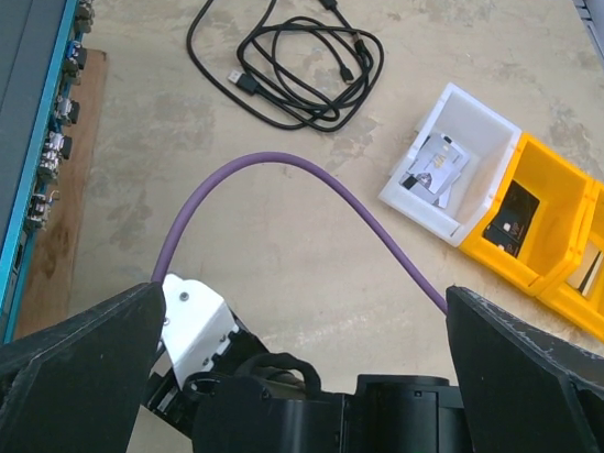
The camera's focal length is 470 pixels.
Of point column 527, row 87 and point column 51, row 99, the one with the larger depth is point column 527, row 87.
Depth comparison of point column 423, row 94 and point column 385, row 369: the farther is point column 423, row 94.
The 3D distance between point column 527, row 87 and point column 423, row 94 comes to 20.1 centimeters.
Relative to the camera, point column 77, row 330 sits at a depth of 10.2 centimeters.
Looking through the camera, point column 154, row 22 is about 63.6 centimeters away.
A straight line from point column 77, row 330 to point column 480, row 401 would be 9.3 centimeters long.
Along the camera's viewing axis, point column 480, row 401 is 11.2 centimeters out.
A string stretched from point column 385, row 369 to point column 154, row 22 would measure 53.7 centimeters.
